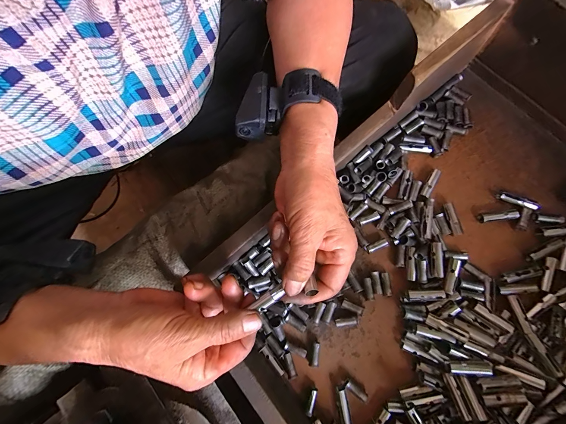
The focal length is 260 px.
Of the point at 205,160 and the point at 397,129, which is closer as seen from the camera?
the point at 397,129

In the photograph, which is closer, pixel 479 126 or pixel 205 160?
pixel 479 126

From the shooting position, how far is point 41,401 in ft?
0.958

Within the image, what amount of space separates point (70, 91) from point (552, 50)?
45.7cm

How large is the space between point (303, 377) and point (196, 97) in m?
0.345

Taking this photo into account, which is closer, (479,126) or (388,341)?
(388,341)

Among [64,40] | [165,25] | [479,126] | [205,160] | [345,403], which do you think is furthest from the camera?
[205,160]

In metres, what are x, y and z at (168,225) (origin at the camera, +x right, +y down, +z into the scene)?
(-0.143, 0.017, 0.330)

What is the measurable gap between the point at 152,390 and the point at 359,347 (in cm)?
21.1

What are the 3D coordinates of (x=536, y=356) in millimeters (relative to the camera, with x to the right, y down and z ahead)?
(247, 141, 258)

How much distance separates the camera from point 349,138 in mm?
285

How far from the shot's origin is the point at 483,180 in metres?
0.317

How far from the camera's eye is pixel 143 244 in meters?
0.309

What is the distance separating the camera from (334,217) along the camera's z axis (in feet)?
0.698

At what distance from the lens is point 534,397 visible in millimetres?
246

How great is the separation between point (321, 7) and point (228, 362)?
0.321 m

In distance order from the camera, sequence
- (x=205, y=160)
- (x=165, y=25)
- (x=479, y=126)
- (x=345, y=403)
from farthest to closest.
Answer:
(x=205, y=160)
(x=479, y=126)
(x=345, y=403)
(x=165, y=25)

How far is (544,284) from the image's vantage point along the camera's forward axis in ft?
0.916

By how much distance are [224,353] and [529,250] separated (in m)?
0.338

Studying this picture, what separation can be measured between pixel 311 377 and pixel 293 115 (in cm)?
27.3

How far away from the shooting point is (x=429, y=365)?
27.2 centimetres

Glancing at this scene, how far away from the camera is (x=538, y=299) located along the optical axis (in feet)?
0.905

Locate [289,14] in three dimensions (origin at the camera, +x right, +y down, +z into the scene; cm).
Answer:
(0.6, -19.1, 25.6)
